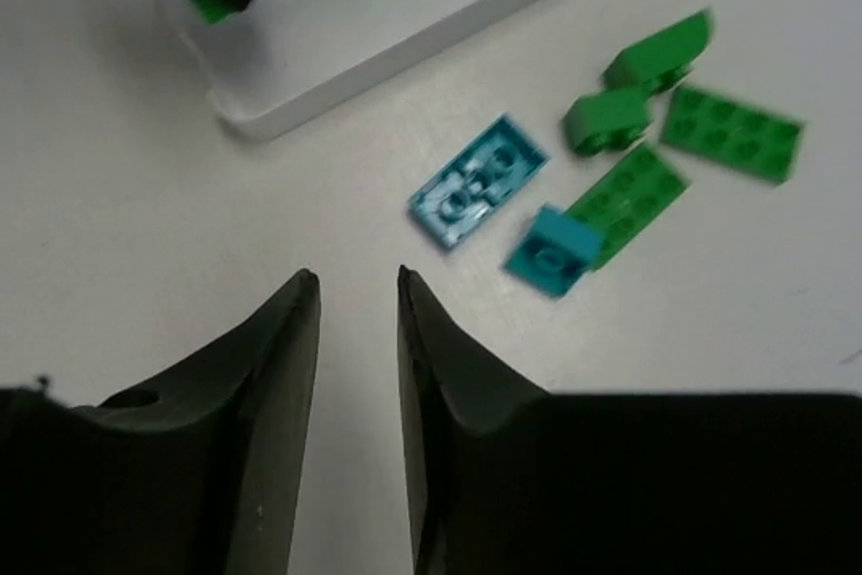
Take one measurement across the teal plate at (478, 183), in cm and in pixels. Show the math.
Real span ~ 3.1 cm
Edge pixels: (454, 159), (497, 207)
Span in the image = sqrt((497 - 454)**2 + (207 - 159)**2) = 64 px
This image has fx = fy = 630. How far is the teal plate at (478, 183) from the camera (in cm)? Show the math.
Distance from the camera = focal length * real span / span in the image = 630 * 3.1 / 64 = 30.5 cm
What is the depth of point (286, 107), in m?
0.303
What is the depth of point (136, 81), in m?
0.343
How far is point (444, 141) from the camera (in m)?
0.329
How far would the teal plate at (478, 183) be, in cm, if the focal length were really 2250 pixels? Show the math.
Distance from the camera = focal length * real span / span in the image = 2250 * 3.1 / 64 = 109.0 cm
